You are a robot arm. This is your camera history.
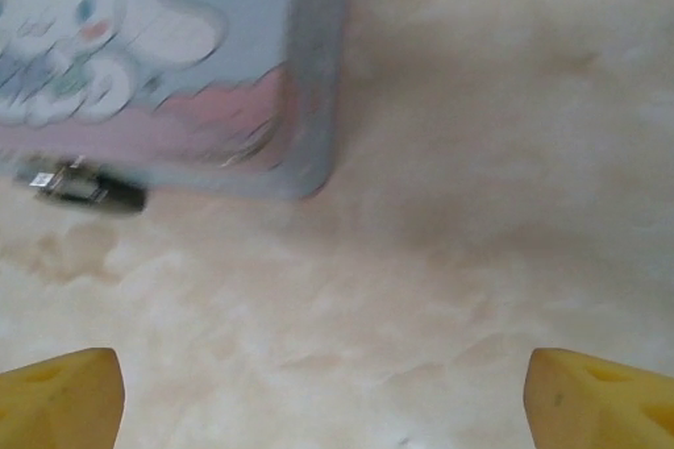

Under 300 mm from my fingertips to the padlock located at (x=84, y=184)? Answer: Yes
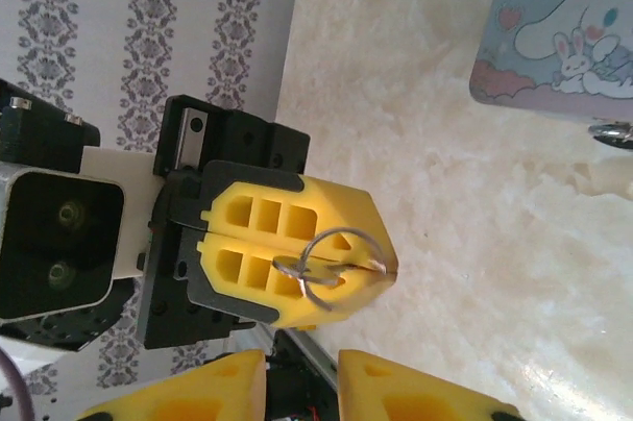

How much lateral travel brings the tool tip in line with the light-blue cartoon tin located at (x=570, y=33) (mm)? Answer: Right by 140 mm
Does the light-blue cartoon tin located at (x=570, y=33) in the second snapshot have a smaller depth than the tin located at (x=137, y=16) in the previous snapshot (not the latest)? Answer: No
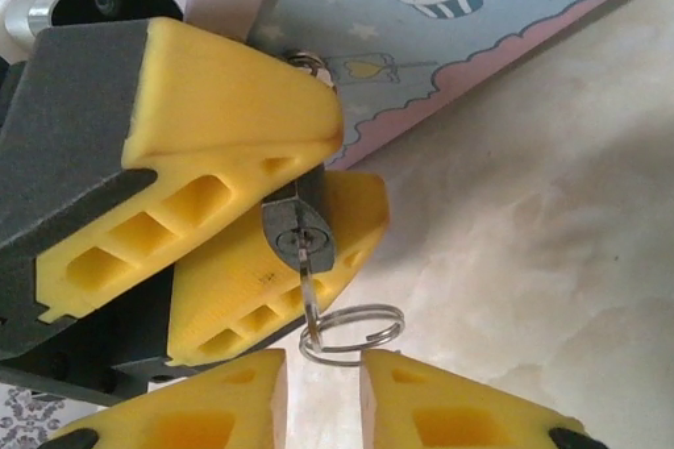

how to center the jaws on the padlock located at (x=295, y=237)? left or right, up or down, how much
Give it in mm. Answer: Left by 6 mm, up by 15 mm
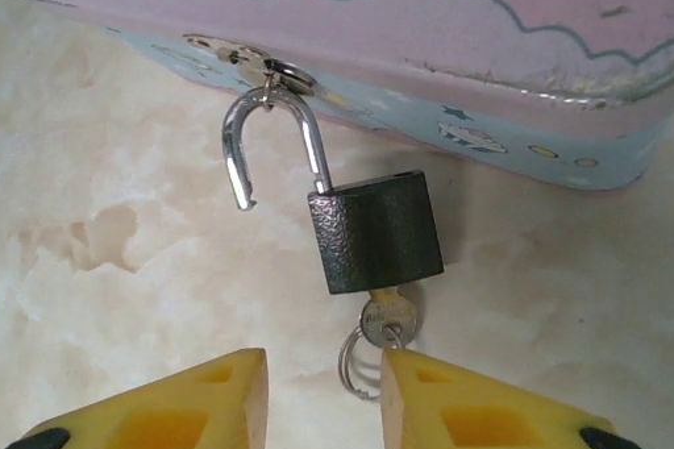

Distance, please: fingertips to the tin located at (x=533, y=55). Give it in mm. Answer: 64 mm
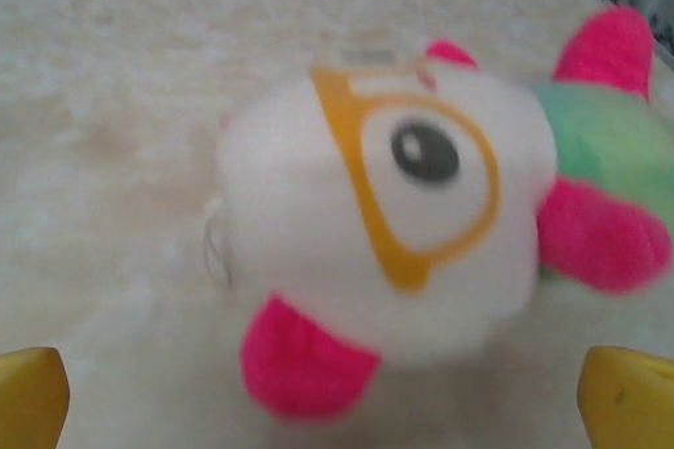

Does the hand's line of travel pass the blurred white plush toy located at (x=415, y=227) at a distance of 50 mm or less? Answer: Yes
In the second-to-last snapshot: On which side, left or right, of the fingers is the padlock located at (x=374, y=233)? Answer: Right
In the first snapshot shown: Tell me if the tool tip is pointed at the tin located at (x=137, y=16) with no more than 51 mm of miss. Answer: No
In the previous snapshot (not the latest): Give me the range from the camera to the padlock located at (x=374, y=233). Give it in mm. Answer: 133 mm
